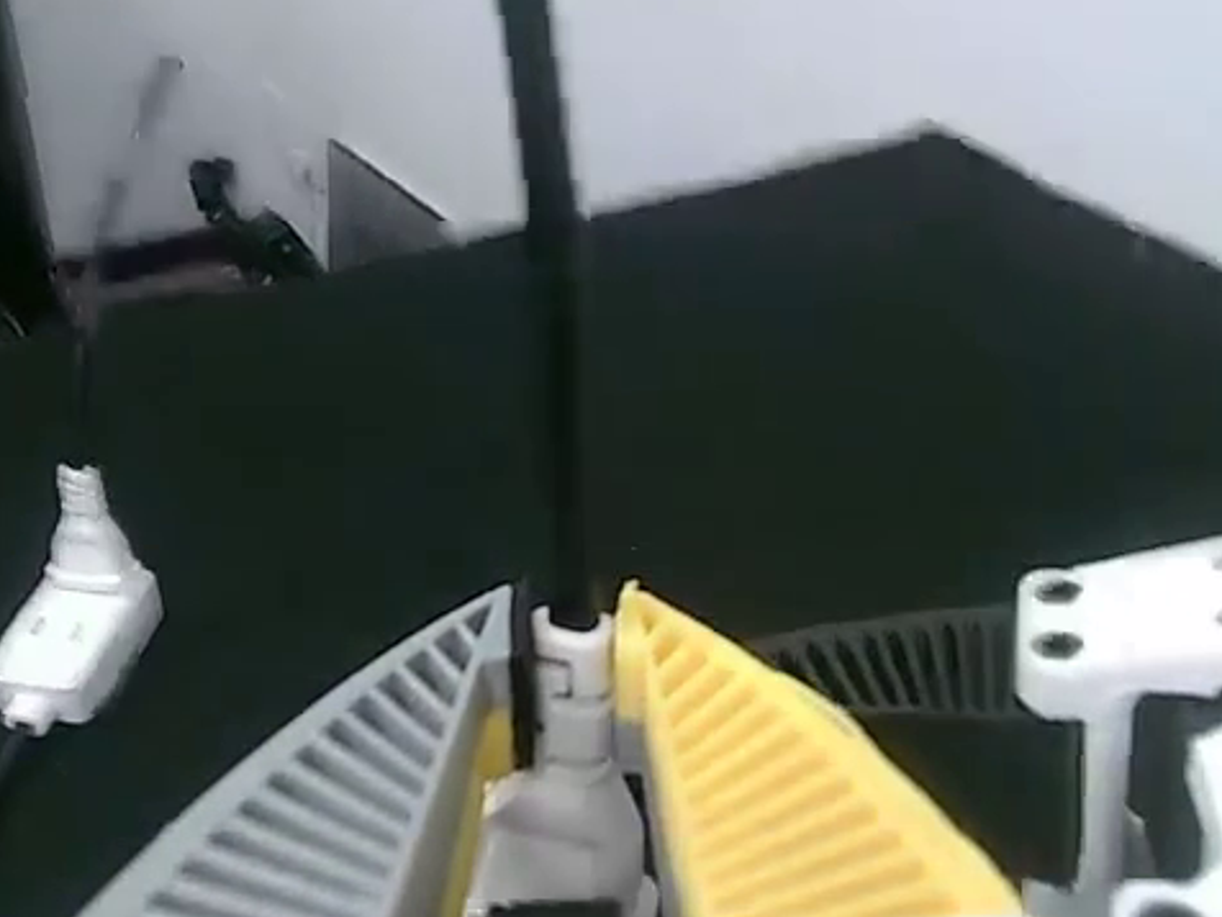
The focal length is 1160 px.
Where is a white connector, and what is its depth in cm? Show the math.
Position in the image: (75, 638)
Endpoints: (39, 734), (116, 524)
Apparent span = sqrt((116 - 39)**2 + (734 - 524)**2) = 224 px
Actual span ~ 6.2 cm
Depth = focal length * actual span / apparent span = 1160 * 6.2 / 224 = 32.1 cm
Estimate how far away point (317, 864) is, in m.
0.087
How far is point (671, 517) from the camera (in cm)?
44.4
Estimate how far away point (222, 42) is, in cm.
143.6
